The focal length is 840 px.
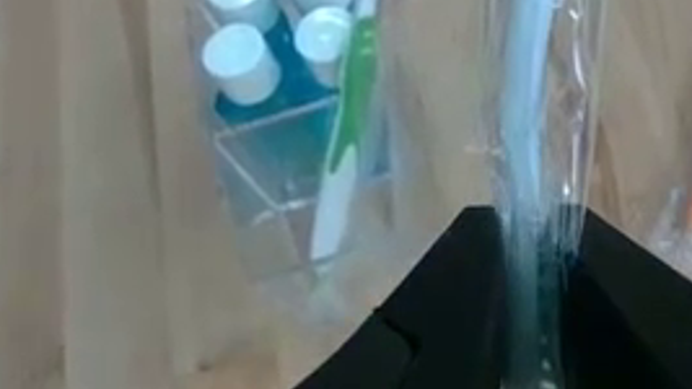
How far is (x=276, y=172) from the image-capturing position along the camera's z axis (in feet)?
1.110

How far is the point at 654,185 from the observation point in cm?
34.1

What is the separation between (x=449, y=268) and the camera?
8.7 cm

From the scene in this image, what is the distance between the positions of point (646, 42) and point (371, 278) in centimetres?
16.1

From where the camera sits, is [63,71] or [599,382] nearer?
[599,382]

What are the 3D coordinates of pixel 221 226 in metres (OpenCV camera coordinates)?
(-0.052, 0.013, 0.382)

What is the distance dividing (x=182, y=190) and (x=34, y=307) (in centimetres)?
7.8

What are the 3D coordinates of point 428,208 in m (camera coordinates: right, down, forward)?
(0.036, 0.006, 0.362)

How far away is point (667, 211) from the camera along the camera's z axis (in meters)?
0.335

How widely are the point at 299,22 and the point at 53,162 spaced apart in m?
0.165

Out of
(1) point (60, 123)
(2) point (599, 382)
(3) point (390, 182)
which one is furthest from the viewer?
(1) point (60, 123)

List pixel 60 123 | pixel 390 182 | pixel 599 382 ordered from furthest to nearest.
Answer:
1. pixel 60 123
2. pixel 390 182
3. pixel 599 382

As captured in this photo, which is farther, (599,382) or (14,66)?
(14,66)

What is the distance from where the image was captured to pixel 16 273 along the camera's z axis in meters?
0.398

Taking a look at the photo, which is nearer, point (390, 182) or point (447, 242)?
point (447, 242)

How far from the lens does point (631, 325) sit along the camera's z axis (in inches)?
2.99

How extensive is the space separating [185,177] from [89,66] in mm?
85

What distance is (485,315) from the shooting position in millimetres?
77

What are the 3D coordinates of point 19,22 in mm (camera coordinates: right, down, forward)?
(-166, -90, 453)

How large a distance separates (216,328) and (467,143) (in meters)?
0.130

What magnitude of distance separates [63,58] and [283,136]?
6.80 inches

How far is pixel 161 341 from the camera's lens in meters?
0.370

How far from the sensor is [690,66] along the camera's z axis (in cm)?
35.4
